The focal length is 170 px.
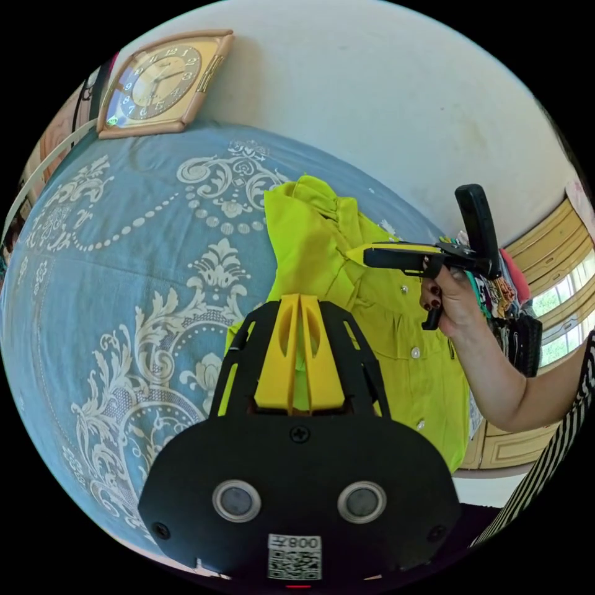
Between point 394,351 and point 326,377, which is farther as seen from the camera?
point 394,351

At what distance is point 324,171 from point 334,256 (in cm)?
37.1

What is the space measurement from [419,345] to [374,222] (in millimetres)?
349

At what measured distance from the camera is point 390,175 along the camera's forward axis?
0.599 metres

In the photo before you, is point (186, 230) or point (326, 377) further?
point (186, 230)

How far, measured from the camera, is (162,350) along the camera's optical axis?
15.5 cm

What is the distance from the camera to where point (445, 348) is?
1.249ft

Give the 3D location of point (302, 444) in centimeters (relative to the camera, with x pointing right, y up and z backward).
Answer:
(0.1, -4.4, -4.3)

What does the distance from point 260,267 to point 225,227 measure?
3.51 inches

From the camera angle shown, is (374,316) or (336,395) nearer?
(336,395)

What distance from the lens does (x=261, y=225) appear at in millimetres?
274

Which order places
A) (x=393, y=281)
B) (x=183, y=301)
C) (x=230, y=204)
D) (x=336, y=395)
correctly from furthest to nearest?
1. (x=393, y=281)
2. (x=230, y=204)
3. (x=183, y=301)
4. (x=336, y=395)

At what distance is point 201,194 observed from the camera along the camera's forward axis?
0.245 m

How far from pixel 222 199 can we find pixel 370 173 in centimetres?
68.2

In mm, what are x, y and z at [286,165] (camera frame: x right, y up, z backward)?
(-35, 360, -373)

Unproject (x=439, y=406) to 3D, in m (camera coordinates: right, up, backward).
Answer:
(0.342, -0.256, -0.295)

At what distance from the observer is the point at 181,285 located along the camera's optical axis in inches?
7.49

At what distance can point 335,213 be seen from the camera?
1.087 feet

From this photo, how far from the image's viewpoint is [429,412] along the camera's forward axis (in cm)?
27.6

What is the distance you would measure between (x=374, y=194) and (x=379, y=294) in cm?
44.1

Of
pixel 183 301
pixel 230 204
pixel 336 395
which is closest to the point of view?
pixel 336 395

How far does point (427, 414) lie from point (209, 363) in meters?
0.439

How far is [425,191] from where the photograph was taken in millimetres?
640
